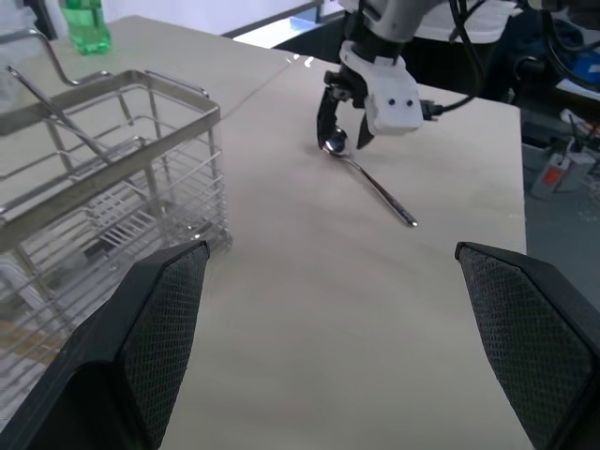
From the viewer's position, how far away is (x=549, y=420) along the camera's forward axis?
6.5cm

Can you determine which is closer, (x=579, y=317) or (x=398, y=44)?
(x=579, y=317)

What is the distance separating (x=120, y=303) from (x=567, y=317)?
0.253ft

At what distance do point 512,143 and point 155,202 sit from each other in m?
0.483

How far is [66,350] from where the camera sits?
5.9 centimetres

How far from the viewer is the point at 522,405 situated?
0.238 feet

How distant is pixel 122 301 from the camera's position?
66mm

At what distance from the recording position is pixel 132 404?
0.061 meters

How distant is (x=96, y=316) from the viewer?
6.5 centimetres

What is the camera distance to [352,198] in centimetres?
38.5

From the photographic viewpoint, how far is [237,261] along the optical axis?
314mm

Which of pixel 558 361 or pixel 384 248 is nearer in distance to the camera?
pixel 558 361

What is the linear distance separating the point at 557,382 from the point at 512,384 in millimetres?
15

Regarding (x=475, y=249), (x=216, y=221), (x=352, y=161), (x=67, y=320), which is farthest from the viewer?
(x=352, y=161)

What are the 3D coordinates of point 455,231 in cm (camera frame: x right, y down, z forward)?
(15.3, 0.3, 36.4)

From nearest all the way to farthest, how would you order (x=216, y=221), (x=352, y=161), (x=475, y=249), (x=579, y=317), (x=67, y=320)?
(x=579, y=317), (x=475, y=249), (x=67, y=320), (x=216, y=221), (x=352, y=161)

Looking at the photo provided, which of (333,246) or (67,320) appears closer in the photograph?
(67,320)

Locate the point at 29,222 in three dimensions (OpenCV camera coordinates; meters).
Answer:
(-0.116, -0.002, 0.159)

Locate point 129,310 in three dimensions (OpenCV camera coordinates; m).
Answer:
(-0.029, 0.014, 0.064)

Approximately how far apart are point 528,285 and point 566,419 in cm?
2.3

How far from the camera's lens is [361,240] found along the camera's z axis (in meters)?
0.342

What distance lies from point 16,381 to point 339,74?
0.351m

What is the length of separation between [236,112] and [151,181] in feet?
0.997
